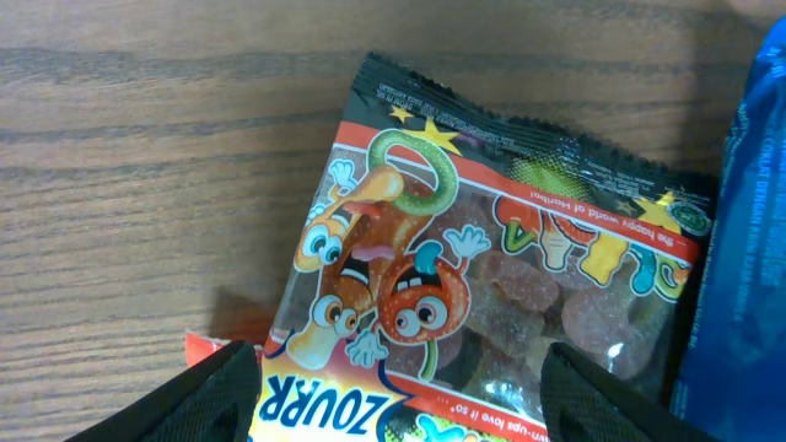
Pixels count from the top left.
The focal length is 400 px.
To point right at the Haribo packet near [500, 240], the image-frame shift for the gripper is up.
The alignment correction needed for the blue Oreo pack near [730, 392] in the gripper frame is 8 centimetres right and 1 centimetre down.
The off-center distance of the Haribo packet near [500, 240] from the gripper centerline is 3 centimetres right.
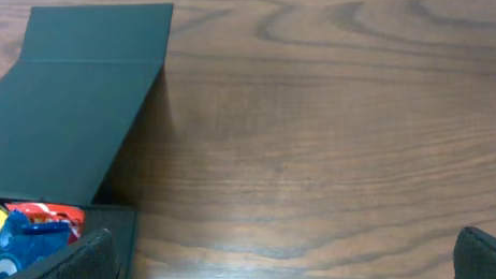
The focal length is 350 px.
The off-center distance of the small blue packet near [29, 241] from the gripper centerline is 20 centimetres left.
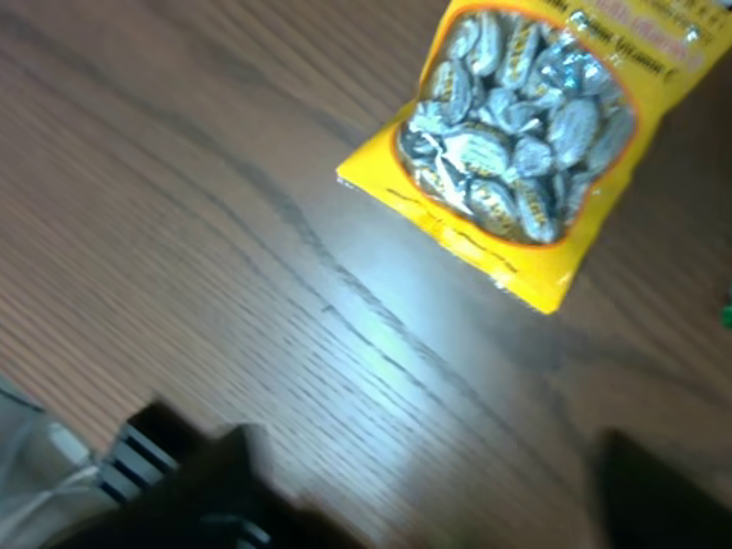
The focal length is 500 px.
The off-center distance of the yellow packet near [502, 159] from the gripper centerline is 3 centimetres right.
